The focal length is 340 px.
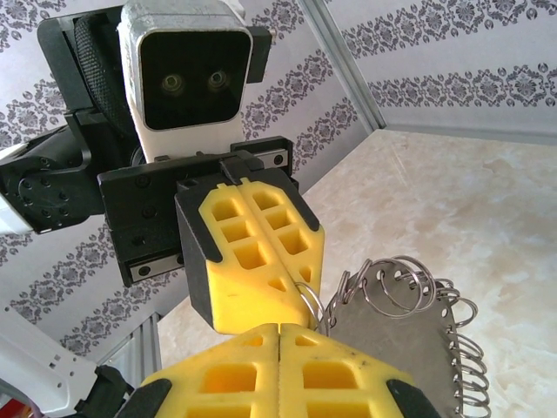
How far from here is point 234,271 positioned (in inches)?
4.68

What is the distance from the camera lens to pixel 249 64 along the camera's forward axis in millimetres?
134

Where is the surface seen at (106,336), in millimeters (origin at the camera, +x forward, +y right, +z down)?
(793, -402, 289)

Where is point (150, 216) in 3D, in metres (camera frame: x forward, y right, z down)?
(0.155, -0.058, 0.002)

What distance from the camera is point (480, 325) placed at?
367 millimetres

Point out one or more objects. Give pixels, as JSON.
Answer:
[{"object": "keyring", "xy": [399, 347]}]

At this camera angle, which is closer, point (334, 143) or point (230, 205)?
point (230, 205)

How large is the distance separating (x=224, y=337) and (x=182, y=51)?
1.846ft

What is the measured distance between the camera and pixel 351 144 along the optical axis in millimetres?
899

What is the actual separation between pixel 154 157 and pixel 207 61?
5.4 centimetres

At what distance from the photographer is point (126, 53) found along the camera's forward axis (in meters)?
0.119

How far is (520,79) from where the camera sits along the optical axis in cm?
51.3

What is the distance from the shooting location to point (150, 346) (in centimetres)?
72.3

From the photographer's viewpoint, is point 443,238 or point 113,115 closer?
point 113,115

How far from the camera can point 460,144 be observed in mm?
616

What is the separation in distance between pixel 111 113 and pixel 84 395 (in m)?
0.415

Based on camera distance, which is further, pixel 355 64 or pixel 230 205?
pixel 355 64

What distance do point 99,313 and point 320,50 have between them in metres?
0.793
